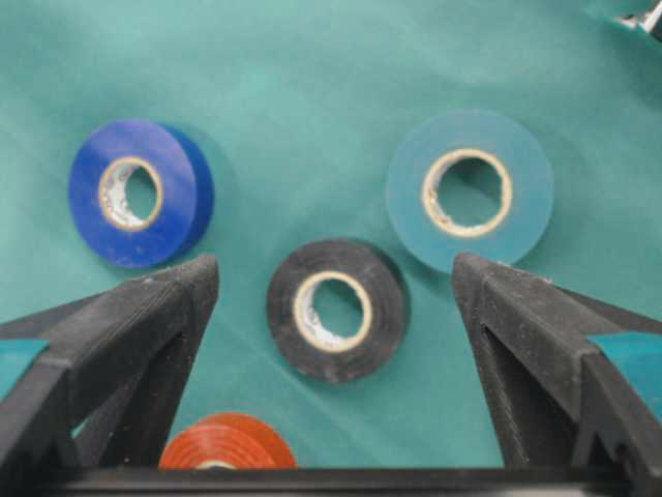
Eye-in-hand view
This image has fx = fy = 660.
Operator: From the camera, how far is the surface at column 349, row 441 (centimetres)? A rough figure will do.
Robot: 32 cm.
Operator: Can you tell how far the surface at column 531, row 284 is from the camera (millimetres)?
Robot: 132 mm.
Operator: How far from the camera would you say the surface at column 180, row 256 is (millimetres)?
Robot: 341 mm.
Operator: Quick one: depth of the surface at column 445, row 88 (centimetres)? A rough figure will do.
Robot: 30 cm.
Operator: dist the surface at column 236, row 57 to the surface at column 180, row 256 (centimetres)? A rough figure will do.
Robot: 10 cm.
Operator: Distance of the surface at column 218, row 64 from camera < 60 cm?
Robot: Yep.
